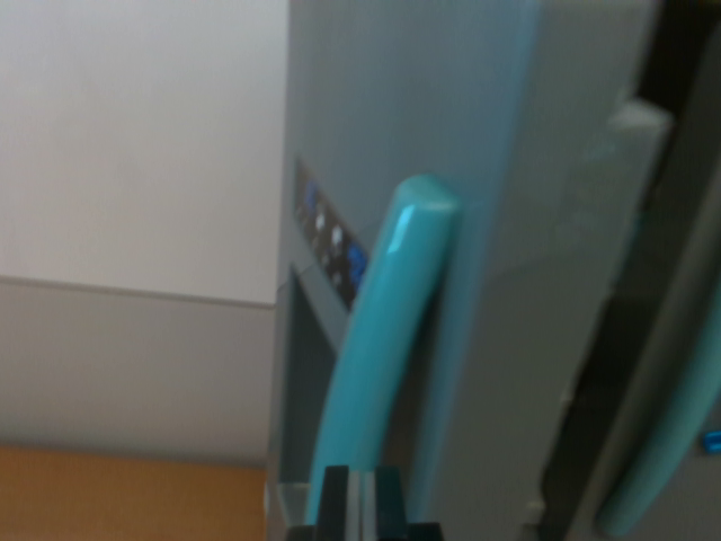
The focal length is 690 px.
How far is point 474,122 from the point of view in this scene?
0.162m

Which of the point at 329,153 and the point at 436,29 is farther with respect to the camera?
the point at 329,153

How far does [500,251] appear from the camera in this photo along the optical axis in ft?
0.536

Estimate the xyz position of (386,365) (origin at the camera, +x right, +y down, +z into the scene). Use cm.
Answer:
(0.6, 2.4, 19.1)

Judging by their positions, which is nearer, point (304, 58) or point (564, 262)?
point (564, 262)

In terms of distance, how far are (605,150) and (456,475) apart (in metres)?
0.104

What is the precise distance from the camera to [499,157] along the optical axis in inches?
6.00

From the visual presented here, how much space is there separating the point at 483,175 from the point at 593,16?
0.039m

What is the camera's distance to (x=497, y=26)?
0.151 meters

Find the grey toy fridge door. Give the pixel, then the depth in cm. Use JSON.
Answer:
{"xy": [451, 169], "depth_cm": 17.3}

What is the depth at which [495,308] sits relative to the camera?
0.173 metres

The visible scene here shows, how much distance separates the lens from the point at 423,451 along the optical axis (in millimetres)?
201

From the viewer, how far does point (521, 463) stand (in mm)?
214

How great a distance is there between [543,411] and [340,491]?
0.088m

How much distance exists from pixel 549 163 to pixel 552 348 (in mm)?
57

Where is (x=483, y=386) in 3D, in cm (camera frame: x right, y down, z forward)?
(3.2, 2.9, 18.7)

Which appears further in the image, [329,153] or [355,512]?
[329,153]

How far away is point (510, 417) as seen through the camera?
19.9 centimetres
